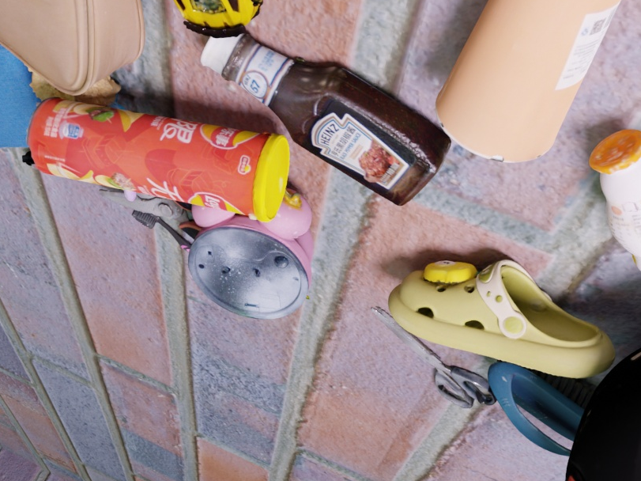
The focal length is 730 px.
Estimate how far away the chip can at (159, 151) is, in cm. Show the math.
Edges: (28, 138), (287, 181)
Real size across the view ~ 22.1 cm
Size in the image = sqrt((287 - 28)**2 + (181 - 138)**2) = 263 px
Depth = focal length * real size / size in the image = 730 * 22.1 / 263 = 61.3 cm
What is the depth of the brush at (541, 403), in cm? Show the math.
Edges: (488, 368), (574, 438)
Real size across the view ~ 10.7 cm
Size in the image = sqrt((574 - 488)**2 + (438 - 368)**2) = 111 px
Depth = focal length * real size / size in the image = 730 * 10.7 / 111 = 70.4 cm
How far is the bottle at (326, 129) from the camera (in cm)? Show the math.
Edges: (212, 37), (435, 175)
Real size across the view ~ 20.0 cm
Size in the image = sqrt((435 - 212)**2 + (175 - 37)**2) = 262 px
Depth = focal length * real size / size in the image = 730 * 20.0 / 262 = 55.7 cm
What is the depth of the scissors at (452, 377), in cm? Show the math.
Edges: (373, 312), (492, 393)
Real size across the view ~ 15.5 cm
Size in the image = sqrt((492 - 373)**2 + (393 - 312)**2) = 144 px
Depth = focal length * real size / size in the image = 730 * 15.5 / 144 = 78.6 cm
